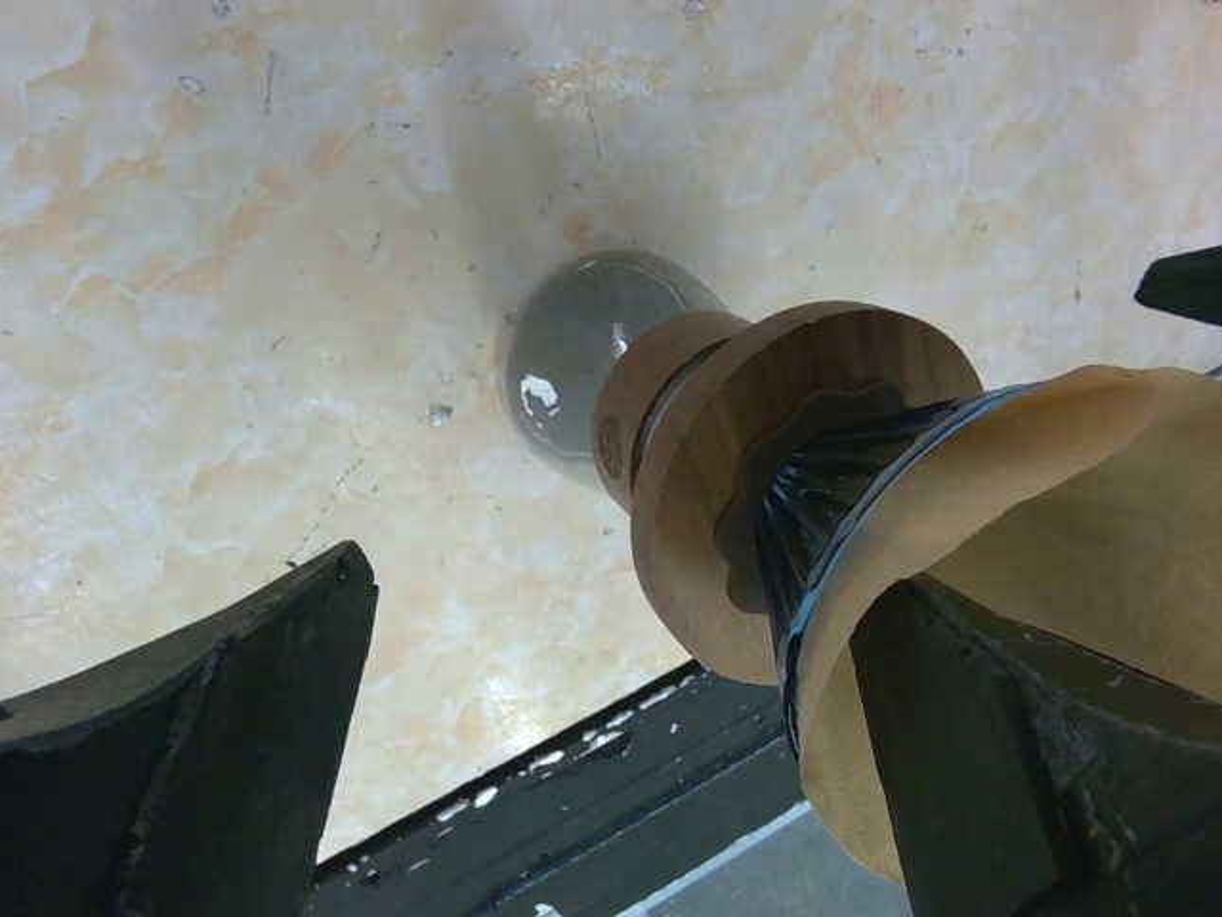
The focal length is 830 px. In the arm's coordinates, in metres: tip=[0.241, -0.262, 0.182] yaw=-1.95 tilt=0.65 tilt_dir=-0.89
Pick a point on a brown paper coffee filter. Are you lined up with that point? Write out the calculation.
Brown paper coffee filter: at (1108, 511)
Going straight down, the gripper lands at: (446, 376)
Gap right in the picture ≈ 0.096 m
Gap up in the picture ≈ 0.006 m (as if seen from straight overhead; perspective puts the point's pixel below the landing spot)
Picture right, in the arm's axes = (cos(yaw), sin(yaw)) = (cos(-1.95), sin(-1.95)) = (-0.370, -0.929)
Picture up, in the arm's axes = (-sin(yaw), cos(yaw)) = (0.929, -0.370)
Move = gap right · picture right + gap up · picture up = 0.096 · (-0.370, -0.929) + 0.006 · (0.929, -0.370) = (-0.030, -0.091) m
New position = tip + move = (0.241, -0.262) + (-0.030, -0.091) = (0.211, -0.353) m
Length of the move = √((-0.030)² + (-0.091)²) = 0.096 m
Lined up (within 0.02 m)? 0.096 ≥ 0.02, so no
